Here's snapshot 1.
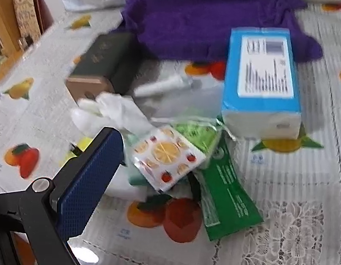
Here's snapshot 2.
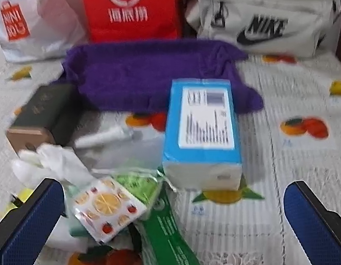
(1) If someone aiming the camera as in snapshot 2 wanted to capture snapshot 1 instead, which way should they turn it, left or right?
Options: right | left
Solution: left
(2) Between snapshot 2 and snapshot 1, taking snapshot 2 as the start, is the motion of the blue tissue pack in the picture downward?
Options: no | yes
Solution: no
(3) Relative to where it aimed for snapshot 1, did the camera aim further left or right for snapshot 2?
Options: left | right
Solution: right
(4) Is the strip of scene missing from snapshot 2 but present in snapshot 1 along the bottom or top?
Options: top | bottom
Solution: bottom
